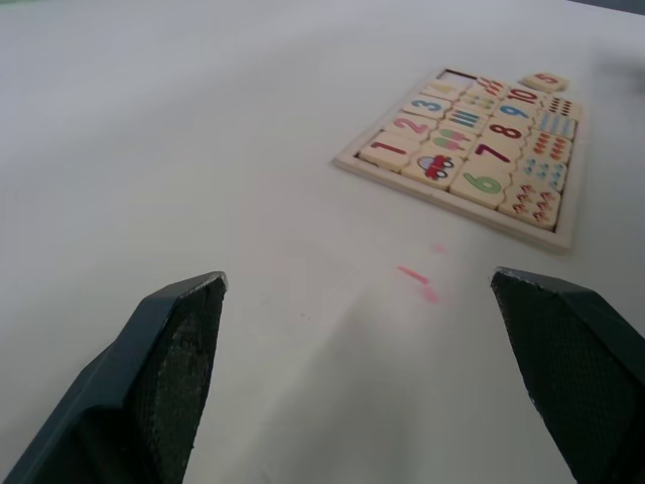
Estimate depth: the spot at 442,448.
11.9 cm
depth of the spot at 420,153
23.2 cm
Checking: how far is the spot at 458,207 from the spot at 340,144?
8.3 cm
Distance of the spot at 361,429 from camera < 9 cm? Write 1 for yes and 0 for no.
0
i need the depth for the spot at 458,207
20.3 cm
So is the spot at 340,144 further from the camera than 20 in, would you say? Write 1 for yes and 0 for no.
0
